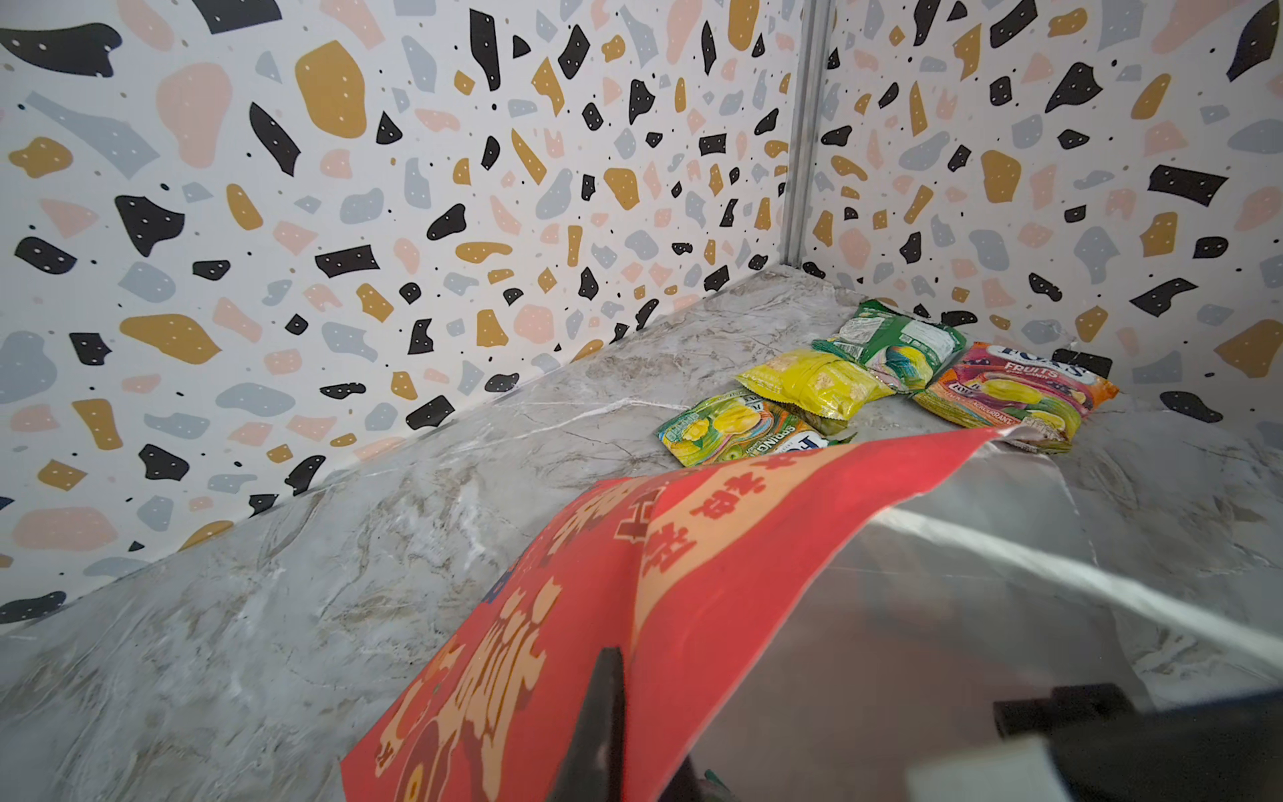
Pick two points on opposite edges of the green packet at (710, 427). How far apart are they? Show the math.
Real size ~ 15.0 cm
Opposite edges: (657, 435), (799, 415)
Apparent size = sqrt((799 - 657)**2 + (435 - 415)**2) = 143 px
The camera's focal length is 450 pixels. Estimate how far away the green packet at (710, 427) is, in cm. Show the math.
Distance = focal length * real size / apparent size = 450 * 15.0 / 143 = 47.2 cm
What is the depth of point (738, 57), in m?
0.595
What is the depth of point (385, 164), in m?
0.440
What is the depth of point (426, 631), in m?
0.364
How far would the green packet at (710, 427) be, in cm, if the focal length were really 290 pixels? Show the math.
Distance = focal length * real size / apparent size = 290 * 15.0 / 143 = 30.4 cm
